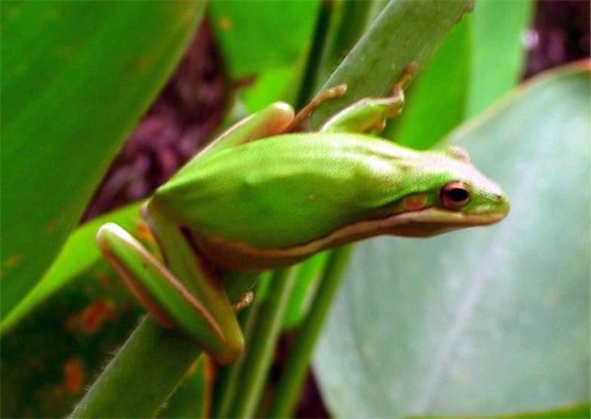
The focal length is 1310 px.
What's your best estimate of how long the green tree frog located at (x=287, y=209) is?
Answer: It's 5 centimetres long.
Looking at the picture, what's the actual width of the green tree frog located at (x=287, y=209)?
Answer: Maybe 2 centimetres.
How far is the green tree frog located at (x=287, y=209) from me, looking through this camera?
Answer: It's about 17 centimetres away.
